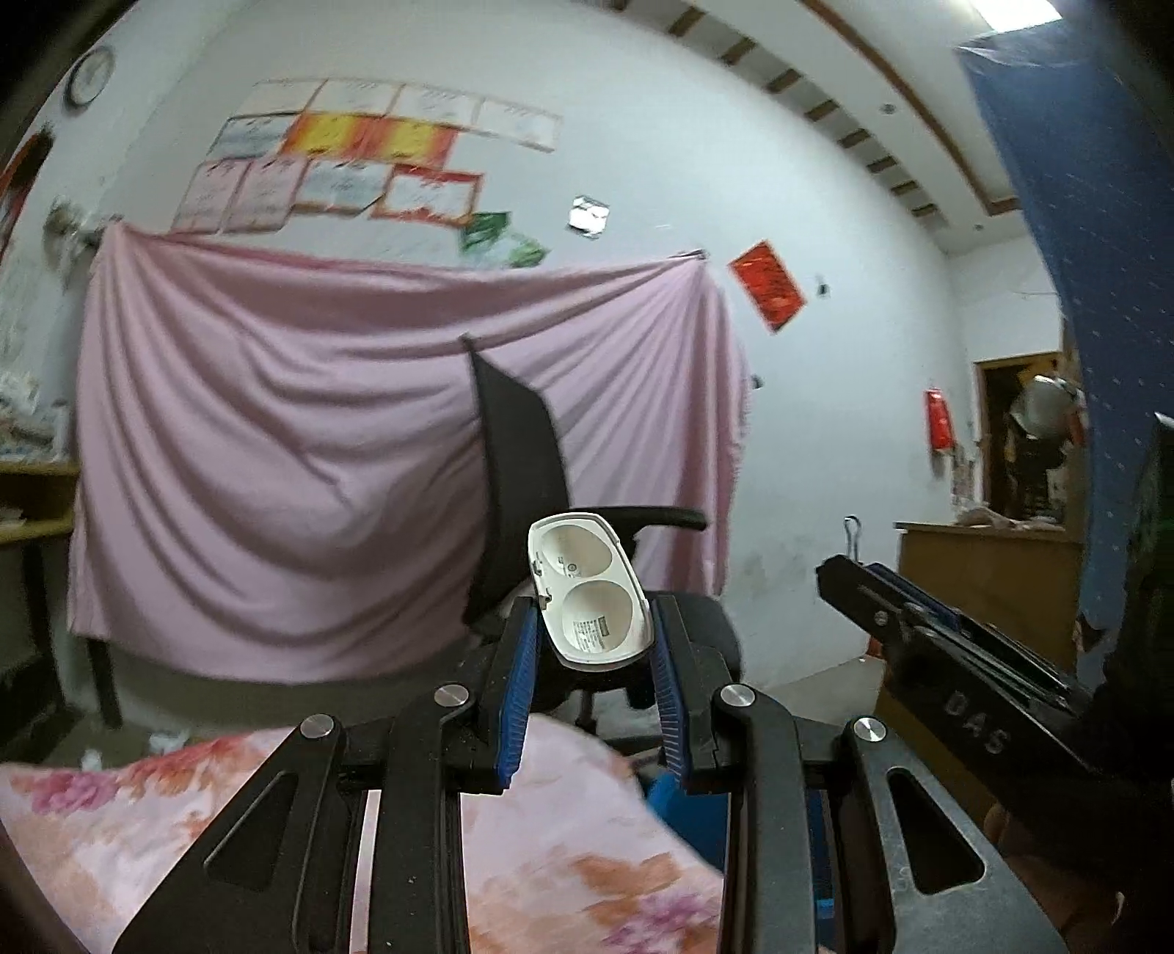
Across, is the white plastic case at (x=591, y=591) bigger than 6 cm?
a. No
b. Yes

a.

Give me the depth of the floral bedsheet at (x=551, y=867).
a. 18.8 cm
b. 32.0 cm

a.

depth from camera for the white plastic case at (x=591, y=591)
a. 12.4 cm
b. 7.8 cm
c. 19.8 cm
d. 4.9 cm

a.

